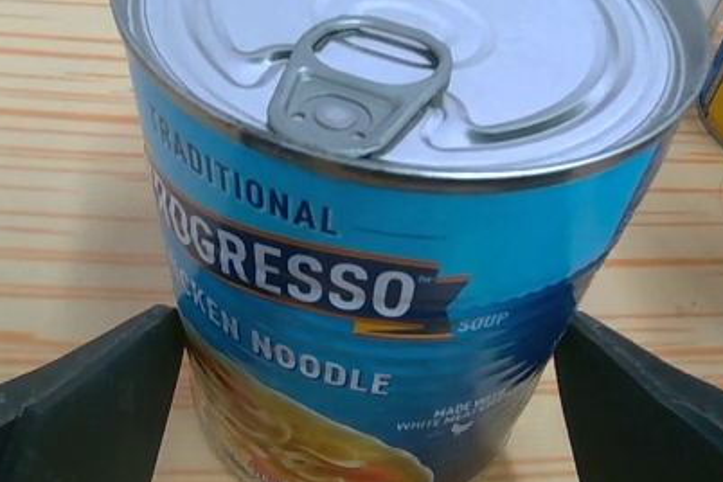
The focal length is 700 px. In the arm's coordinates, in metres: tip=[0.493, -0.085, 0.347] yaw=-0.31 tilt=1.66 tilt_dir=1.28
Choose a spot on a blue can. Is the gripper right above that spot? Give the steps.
Blue can: pixel (419, 72)
Where the gripper would land: (362, 328)
Offset right in the image ≈ -0.002 m
Offset up in the image ≈ -0.015 m (measured in the arm's xy plane; from this camera angle, the point appears above the landing spot)
Image right, in the arm's axes = (cos(yaw), sin(yaw)) = (cos(-0.31), sin(-0.31)) = (0.952, -0.305)
Image up, in the arm's axes = (-sin(yaw), cos(yaw)) = (0.305, 0.952)
Move = offset right × image right + offset up × image up = -0.002 × (0.952, -0.305) + (-0.015) × (0.305, 0.952) = (-0.006, -0.014) m
Target = tip + move = (0.493, -0.085) + (-0.006, -0.014) = (0.487, -0.099) m
Length of the move = √((-0.006)² + (-0.014)²) = 0.015 m
Lined up (within 0.02 m)? 0.015 < 0.02, so yes
